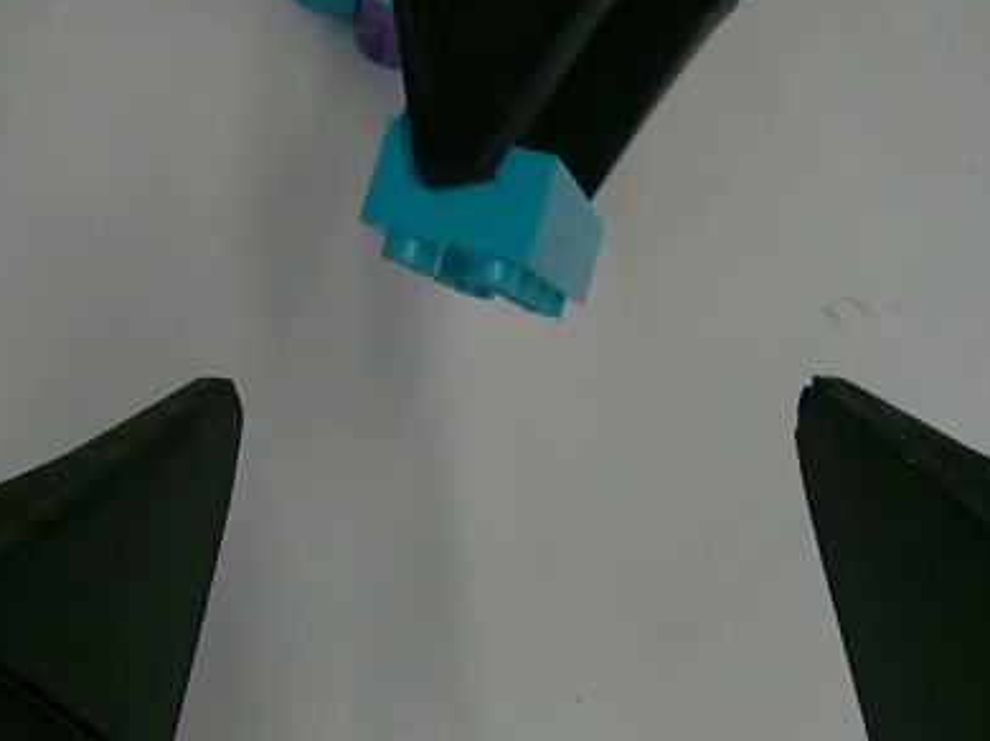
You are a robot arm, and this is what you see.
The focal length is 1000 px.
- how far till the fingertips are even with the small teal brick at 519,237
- Approximately 3.2 cm.
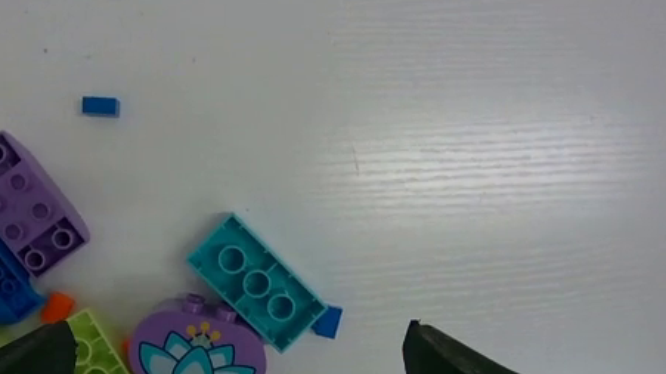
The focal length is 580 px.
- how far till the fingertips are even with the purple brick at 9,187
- Approximately 11.2 cm.
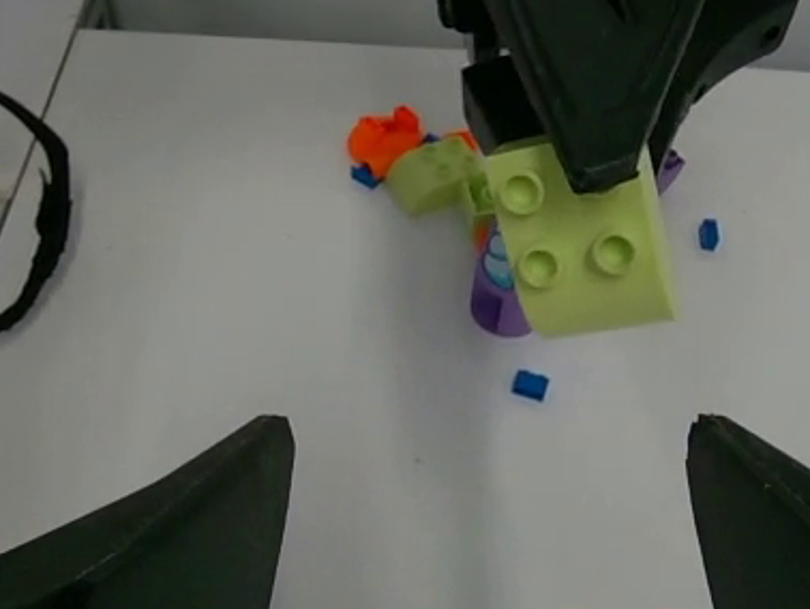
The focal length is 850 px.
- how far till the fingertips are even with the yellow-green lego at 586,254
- Approximately 4.2 cm.
